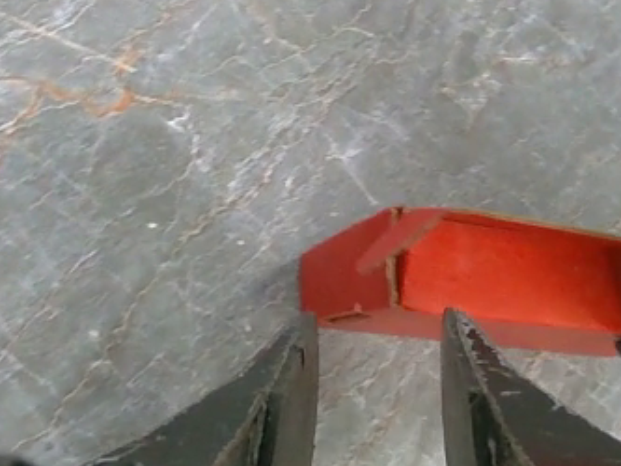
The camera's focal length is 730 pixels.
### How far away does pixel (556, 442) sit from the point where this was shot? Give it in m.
Along the camera's viewing axis, pixel (556, 442) is 0.08 meters out.

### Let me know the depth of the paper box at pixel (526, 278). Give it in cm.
The paper box at pixel (526, 278) appears at a camera distance of 18 centimeters.

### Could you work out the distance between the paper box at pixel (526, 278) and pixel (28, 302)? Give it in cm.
The actual distance between the paper box at pixel (526, 278) and pixel (28, 302) is close to 14 centimeters.

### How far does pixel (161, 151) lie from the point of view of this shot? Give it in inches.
The z-distance from the camera to pixel (161, 151) is 10 inches.

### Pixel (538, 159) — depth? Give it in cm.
Pixel (538, 159) lies at roughly 30 centimeters from the camera.

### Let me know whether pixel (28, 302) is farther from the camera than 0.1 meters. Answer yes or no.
Yes.

